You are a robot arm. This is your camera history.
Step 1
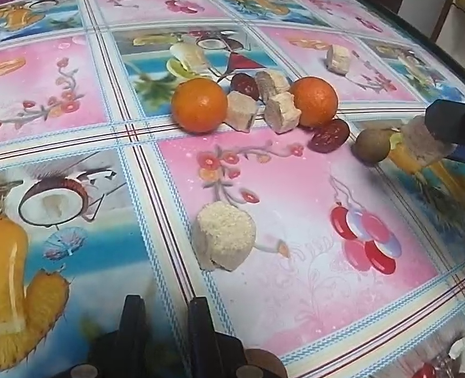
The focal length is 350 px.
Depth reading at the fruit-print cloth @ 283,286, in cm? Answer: 13.9 cm
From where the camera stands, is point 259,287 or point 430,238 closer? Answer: point 259,287
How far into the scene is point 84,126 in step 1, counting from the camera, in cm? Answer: 17.9 cm
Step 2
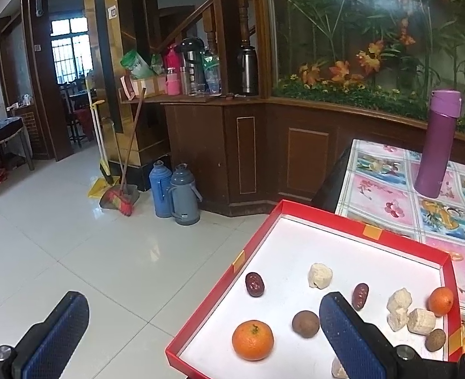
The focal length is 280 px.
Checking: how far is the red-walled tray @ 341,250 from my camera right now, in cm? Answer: 31.7 cm
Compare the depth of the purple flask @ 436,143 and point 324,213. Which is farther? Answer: the purple flask @ 436,143
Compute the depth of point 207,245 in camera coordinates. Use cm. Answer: 149.7 cm
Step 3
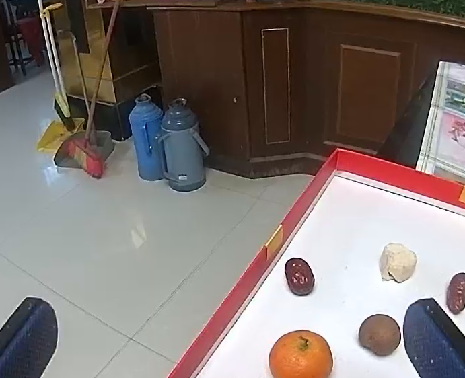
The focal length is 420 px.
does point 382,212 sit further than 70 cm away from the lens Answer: no
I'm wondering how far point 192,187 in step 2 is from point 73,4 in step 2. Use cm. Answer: 449.8 cm
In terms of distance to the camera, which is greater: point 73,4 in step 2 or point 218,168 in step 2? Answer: point 73,4 in step 2
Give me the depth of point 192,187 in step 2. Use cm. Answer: 158.3 cm
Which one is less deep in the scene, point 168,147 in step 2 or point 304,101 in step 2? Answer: point 304,101 in step 2
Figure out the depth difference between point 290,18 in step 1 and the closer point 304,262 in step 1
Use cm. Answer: 21.4 cm
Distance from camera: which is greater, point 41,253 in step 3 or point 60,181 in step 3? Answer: point 60,181 in step 3
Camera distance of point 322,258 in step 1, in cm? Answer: 15.3 cm
